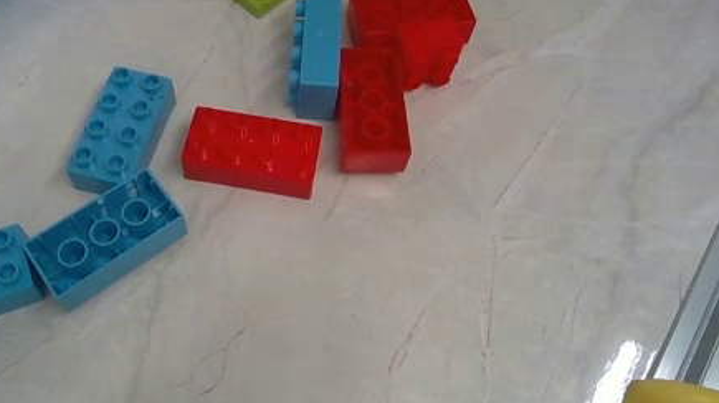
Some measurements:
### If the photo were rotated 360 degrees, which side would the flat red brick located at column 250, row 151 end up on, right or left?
left

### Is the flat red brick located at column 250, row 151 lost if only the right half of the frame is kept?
yes

